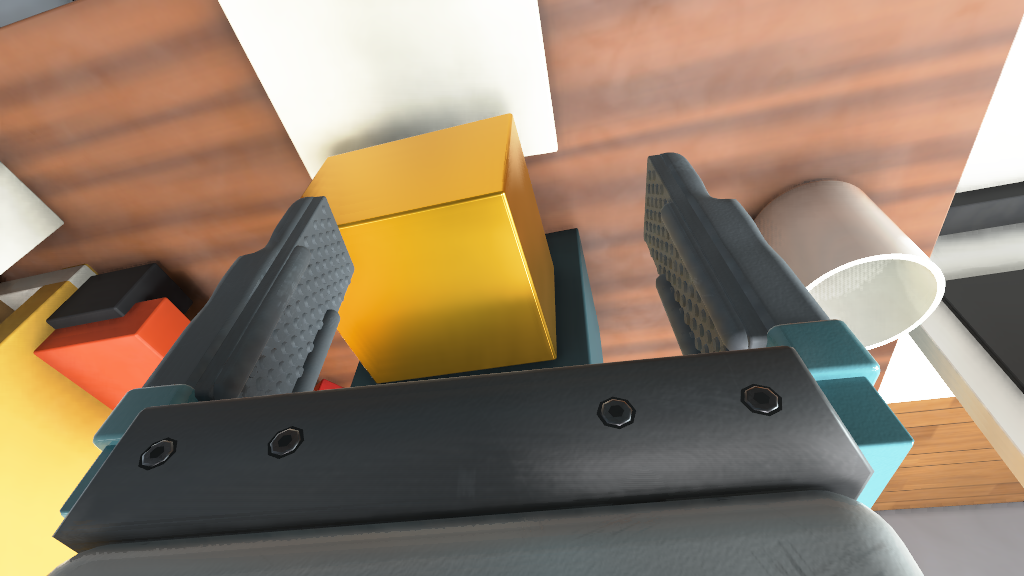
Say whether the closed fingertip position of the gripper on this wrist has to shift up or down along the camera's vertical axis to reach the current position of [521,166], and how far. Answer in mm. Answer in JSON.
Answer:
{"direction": "up", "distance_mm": 47}

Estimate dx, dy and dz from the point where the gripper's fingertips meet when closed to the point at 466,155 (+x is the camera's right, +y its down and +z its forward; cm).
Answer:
(-1.7, -4.6, 10.1)

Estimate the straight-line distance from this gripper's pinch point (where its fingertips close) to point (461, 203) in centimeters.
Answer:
7.3

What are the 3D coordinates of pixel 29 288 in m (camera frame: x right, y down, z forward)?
(-0.422, 0.000, 0.427)

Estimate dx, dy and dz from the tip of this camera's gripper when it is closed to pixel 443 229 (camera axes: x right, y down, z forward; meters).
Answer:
(-0.026, -0.005, 0.080)

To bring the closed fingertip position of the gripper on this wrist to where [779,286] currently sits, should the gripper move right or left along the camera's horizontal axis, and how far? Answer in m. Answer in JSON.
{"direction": "right", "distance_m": 0.056}

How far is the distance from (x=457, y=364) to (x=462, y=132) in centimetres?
13.7

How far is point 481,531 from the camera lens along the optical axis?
0.052 metres

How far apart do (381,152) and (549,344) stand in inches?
5.86

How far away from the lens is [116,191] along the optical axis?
1.255 ft

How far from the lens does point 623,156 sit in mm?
345

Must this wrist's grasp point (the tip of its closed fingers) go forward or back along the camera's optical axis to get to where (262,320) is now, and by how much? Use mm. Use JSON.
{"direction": "back", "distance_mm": 48}

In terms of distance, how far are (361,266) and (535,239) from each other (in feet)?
0.326

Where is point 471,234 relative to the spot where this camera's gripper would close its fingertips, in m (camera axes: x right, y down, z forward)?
(-0.012, -0.003, 0.081)

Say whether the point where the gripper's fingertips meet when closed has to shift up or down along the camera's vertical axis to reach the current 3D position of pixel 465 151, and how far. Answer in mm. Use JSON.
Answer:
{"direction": "up", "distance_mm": 49}

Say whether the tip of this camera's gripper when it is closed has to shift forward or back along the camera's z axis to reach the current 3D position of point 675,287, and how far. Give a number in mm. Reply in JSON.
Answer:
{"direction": "back", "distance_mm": 27}

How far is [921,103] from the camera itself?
12.27 inches

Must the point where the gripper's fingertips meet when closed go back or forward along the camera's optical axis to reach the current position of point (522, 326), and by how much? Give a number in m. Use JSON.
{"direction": "forward", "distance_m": 0.123}

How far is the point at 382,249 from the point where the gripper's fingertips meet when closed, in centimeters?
10.6

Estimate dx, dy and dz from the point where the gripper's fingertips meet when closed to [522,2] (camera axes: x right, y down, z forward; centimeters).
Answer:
(1.3, -13.8, 12.2)
